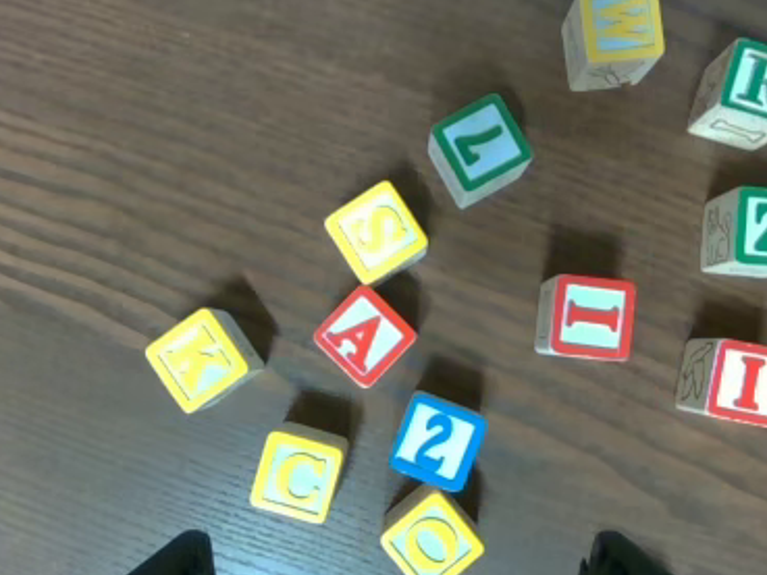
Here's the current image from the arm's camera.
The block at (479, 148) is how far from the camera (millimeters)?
It's roughly 257 millimeters from the lens.
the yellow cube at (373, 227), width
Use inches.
1.2 inches wide.
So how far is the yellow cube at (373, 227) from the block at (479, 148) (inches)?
I'd say 2.0 inches.
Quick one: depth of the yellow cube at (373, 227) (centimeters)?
25.7 centimeters or so.
